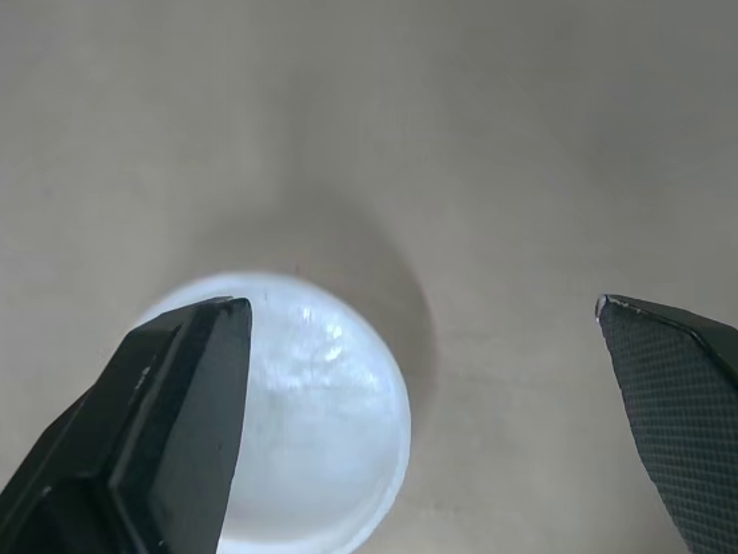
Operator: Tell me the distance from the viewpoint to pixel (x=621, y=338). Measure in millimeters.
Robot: I'd estimate 92 millimeters.
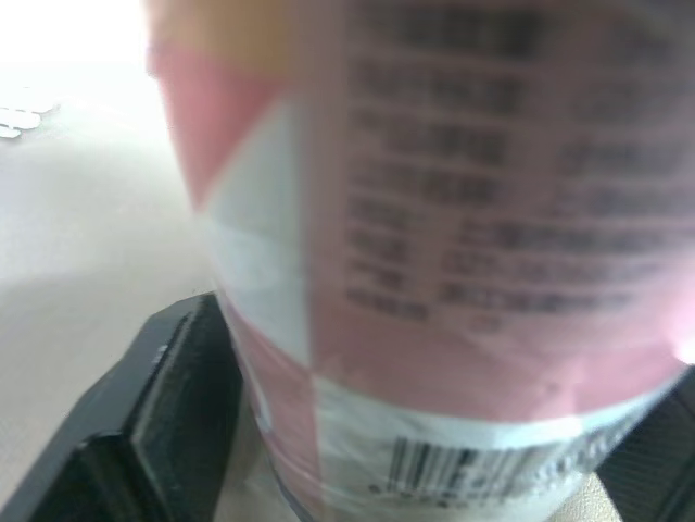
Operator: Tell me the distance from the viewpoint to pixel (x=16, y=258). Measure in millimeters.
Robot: I'd estimate 112 millimeters.
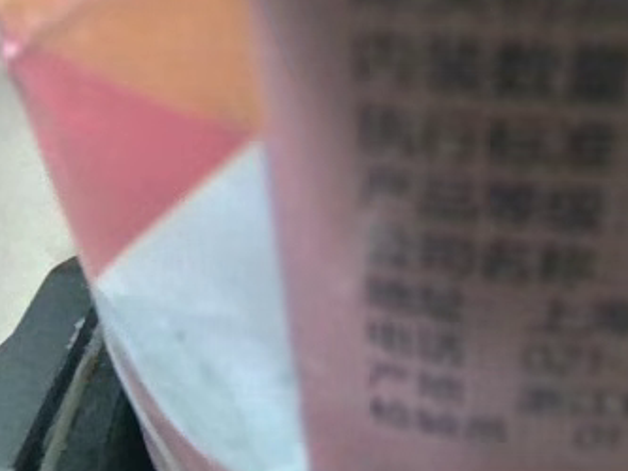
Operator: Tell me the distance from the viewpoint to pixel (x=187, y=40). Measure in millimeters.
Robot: I'd estimate 40 millimeters.
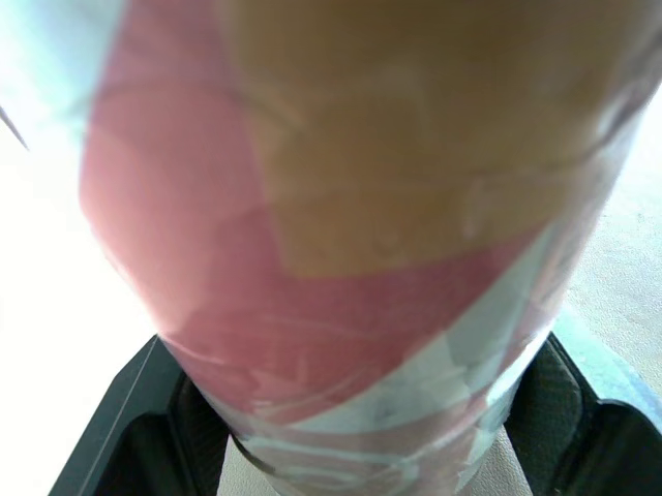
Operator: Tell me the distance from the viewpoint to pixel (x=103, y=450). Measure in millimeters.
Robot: I'd estimate 57 millimeters.
